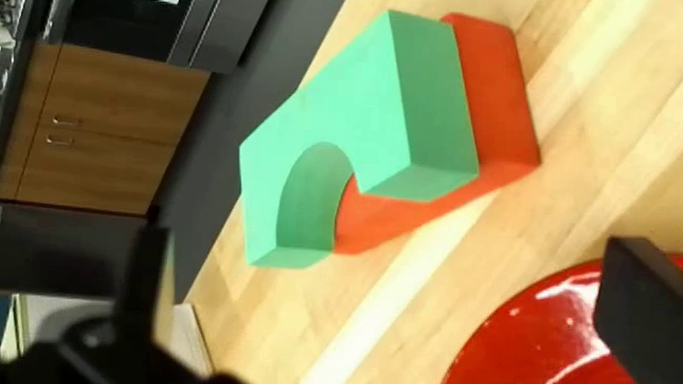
the spot at pixel (x=324, y=34) rearward offset from the spot at pixel (x=240, y=247)	1.94 m
nearest to cam (the spot at pixel (x=276, y=285)|the spot at pixel (x=254, y=90))	the spot at pixel (x=276, y=285)
camera-to-spot at pixel (x=202, y=91) distance	3.31 m
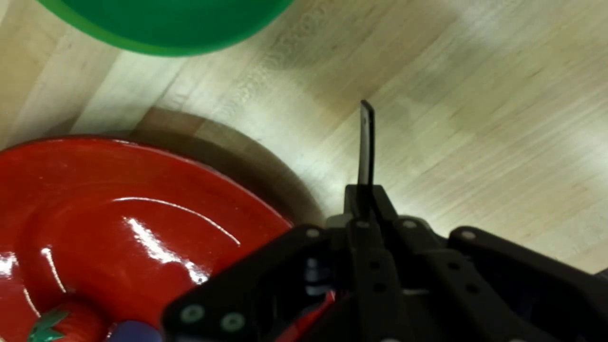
the spot at pixel (x=505, y=174) rearward offset from the spot at pixel (x=567, y=280)	0.10 m
nearest to cam (the spot at pixel (x=289, y=213)|the spot at pixel (x=272, y=40))	the spot at pixel (x=272, y=40)
camera-to-spot at pixel (x=80, y=90) distance	0.19 m
